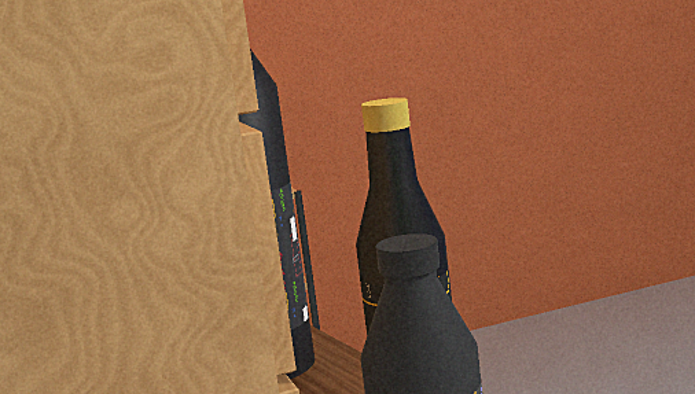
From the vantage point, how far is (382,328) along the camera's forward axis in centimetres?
49.3

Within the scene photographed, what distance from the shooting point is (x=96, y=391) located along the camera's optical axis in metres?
0.456

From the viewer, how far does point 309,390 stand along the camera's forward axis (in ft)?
2.640

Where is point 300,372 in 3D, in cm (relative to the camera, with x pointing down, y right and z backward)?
(14.3, -3.8, -83.8)

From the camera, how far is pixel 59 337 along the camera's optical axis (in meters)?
0.447

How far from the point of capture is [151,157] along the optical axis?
44.6cm

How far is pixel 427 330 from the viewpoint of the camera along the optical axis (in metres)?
0.485

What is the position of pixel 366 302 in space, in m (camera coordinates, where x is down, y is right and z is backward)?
(0.070, 0.012, -0.680)

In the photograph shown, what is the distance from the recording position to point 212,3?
443 mm

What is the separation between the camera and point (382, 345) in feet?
1.611

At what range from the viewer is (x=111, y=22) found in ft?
1.415
